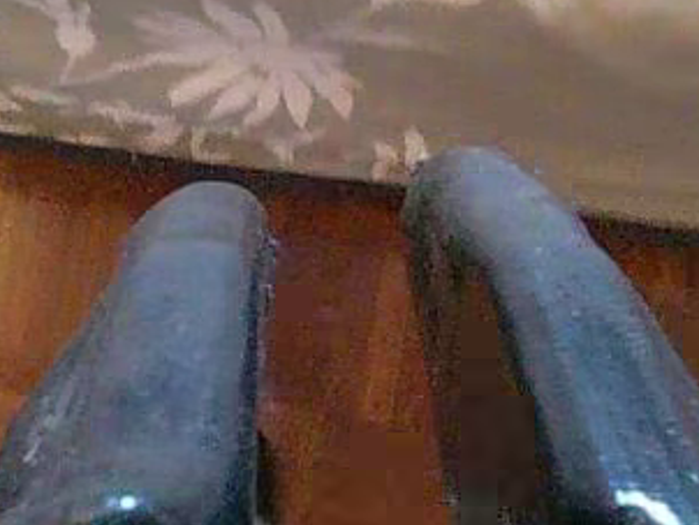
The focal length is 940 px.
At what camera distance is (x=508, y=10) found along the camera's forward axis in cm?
32.8

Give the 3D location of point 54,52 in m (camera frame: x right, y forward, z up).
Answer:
(-0.125, 0.382, 0.088)

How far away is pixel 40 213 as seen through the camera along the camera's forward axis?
2.237 ft

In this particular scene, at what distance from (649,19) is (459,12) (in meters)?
0.066

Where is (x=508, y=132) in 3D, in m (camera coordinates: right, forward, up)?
(0.069, 0.412, 0.057)

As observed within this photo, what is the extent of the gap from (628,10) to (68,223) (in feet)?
1.565

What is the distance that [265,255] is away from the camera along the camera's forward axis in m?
0.089

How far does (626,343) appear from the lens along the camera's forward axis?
65mm

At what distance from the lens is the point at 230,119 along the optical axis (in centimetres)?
42.9

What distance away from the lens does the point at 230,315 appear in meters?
0.069

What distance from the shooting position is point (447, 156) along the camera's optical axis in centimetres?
9.3

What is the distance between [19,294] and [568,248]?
66.4 cm

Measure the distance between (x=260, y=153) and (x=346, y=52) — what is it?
11.2cm

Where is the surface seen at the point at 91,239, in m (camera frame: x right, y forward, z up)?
(-0.196, 0.685, 0.017)

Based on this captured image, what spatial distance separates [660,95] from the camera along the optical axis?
0.365m

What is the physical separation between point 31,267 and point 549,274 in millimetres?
663

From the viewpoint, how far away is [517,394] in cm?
6.5
